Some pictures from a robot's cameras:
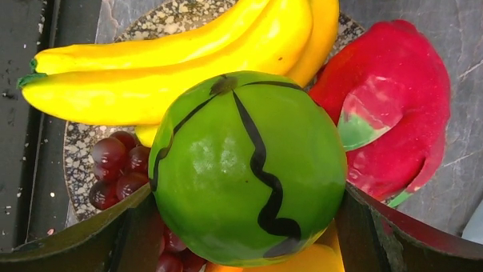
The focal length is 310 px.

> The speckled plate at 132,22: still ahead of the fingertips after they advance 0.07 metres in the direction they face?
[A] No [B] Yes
[B]
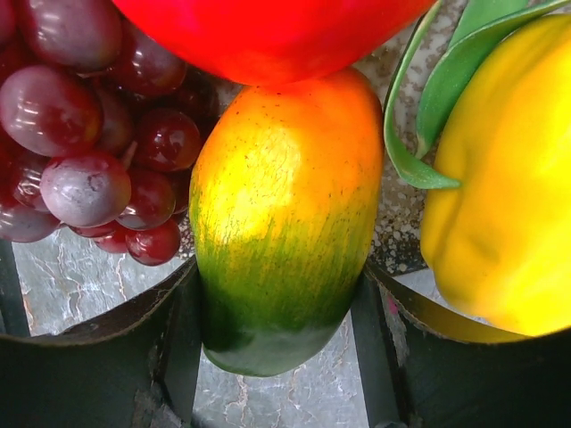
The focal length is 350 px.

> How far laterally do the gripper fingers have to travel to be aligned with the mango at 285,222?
Right 0.002 metres.
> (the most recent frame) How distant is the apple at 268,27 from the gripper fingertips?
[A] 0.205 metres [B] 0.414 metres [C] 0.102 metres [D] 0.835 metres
[C]
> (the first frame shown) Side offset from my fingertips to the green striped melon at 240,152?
Left 0.003 metres.
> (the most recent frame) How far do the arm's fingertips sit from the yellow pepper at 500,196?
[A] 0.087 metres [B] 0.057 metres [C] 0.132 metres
[A]
